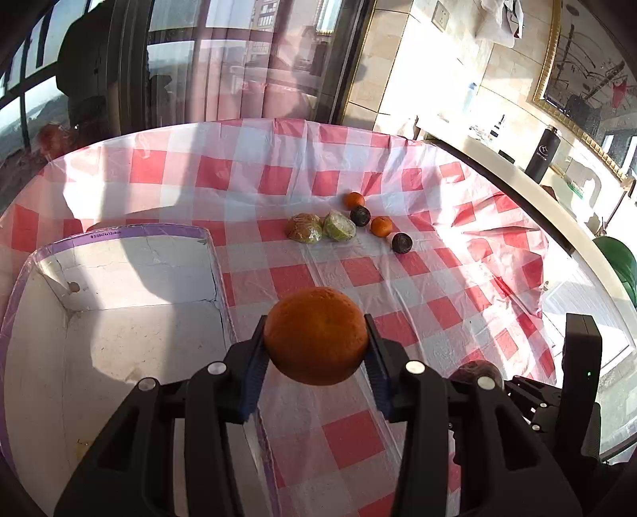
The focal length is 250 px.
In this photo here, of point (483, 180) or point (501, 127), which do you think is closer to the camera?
point (483, 180)

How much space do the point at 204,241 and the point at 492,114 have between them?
45.60 inches

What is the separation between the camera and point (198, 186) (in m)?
0.351

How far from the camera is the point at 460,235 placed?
0.513 m

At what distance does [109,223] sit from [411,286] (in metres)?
0.498

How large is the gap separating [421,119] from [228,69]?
0.587 metres

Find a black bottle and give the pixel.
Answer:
(544, 155)

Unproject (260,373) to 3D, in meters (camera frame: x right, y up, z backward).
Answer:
(-0.022, -0.044, -0.088)

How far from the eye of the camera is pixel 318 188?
47.0cm

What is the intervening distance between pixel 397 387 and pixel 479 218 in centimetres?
53.4

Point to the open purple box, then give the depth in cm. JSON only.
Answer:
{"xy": [120, 318], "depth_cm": 23.2}

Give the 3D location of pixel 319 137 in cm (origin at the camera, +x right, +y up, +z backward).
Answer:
(0.4, 22.2, -39.7)

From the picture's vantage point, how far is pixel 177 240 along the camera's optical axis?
0.702ft

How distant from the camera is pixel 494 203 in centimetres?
42.8

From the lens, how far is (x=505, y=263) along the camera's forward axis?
433 millimetres

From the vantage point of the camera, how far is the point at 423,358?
29.6 centimetres

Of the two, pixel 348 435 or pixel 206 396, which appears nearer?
pixel 206 396

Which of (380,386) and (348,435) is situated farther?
(348,435)

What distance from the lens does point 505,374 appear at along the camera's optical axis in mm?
293
